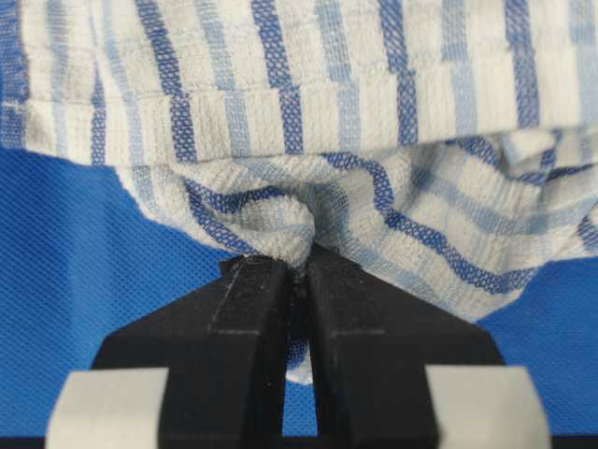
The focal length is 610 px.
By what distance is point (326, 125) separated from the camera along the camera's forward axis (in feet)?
0.486

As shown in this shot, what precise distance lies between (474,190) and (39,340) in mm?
129

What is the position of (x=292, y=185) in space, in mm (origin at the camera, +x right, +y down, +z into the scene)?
(-1, -12, 154)

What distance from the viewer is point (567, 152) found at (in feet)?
0.521

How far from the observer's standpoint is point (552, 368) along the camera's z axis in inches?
6.88

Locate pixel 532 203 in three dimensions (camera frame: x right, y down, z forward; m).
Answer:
(0.063, -0.008, 0.162)

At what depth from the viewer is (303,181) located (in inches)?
6.04

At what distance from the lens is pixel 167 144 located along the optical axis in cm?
14.5

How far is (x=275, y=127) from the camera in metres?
0.148

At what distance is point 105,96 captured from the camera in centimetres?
15.0

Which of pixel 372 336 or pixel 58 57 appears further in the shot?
pixel 58 57

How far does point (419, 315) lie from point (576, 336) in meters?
0.104

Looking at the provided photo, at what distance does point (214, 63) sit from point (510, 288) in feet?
0.322

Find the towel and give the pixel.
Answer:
(308, 84)

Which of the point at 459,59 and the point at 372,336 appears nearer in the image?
the point at 372,336

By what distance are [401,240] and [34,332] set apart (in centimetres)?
10.7

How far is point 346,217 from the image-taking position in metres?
0.160
